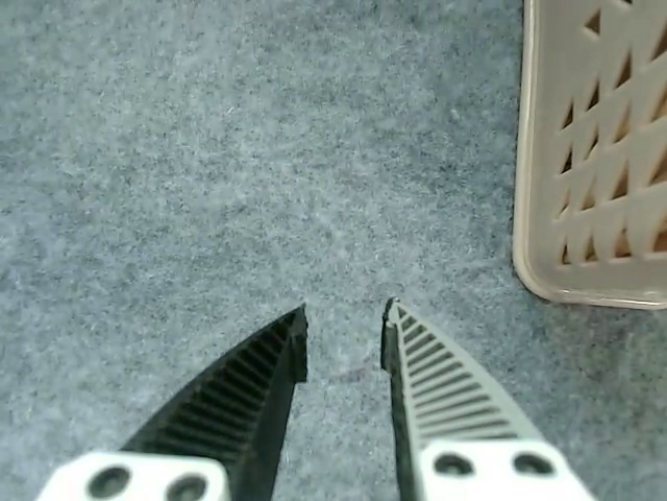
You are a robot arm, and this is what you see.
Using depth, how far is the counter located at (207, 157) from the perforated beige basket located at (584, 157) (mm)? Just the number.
135
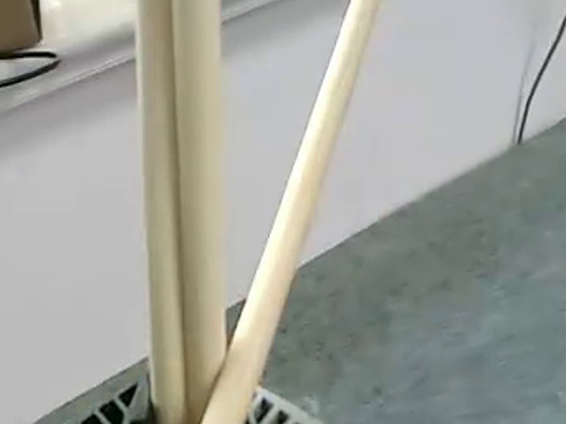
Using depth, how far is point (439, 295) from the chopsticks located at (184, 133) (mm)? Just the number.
498
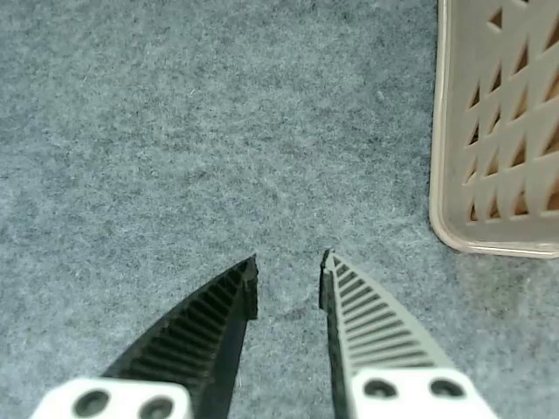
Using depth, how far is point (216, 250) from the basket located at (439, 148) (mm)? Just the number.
115
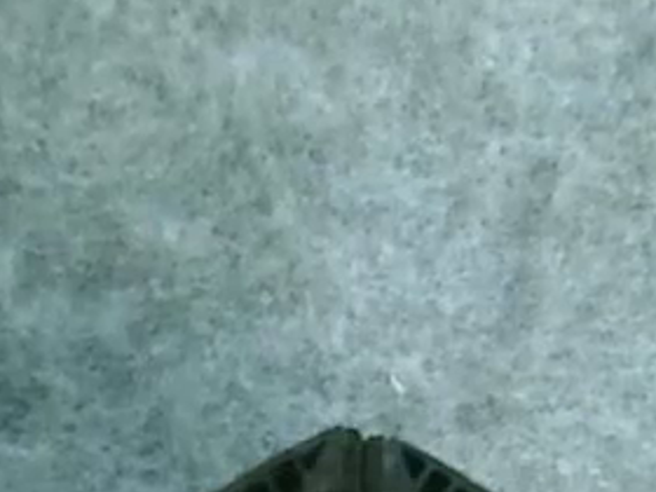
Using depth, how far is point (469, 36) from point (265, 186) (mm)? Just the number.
34
